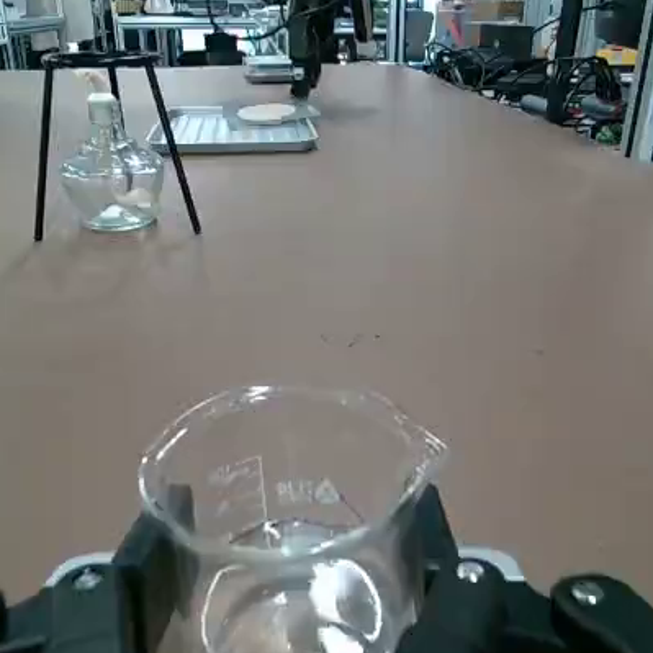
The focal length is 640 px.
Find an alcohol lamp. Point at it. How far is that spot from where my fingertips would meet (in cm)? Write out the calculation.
Where the fingertips would meet: at (301, 506), depth ≈ 15.6 cm
Alcohol lamp: at (112, 171), depth ≈ 46.1 cm
Forward = object depth - fingertip depth = 46.1 - 15.6 = 30.5 cm
Right of the fingertips ≈ -15.5 cm
Down from the fingertips ≈ -13.7 cm
Distance = sqrt(forward^2 + right^2 + down^2) = sqrt(30.5^2 + (-15.5)^2 + (-13.7)^2) = 36.9 cm
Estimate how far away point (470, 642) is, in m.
0.080
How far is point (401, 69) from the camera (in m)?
1.593
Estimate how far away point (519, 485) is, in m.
0.232
